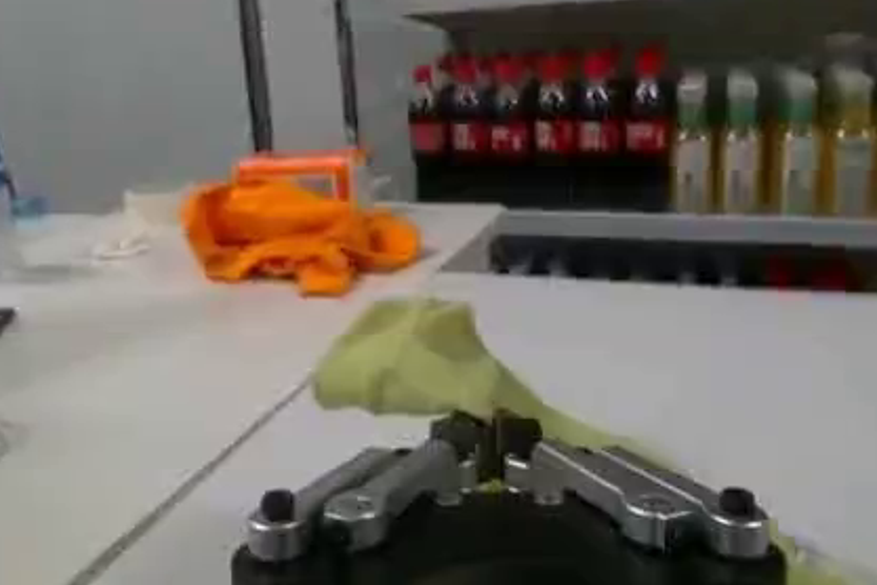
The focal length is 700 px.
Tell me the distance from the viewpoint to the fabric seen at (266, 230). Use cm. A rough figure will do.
71
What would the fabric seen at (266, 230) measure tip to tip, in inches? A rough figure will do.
10
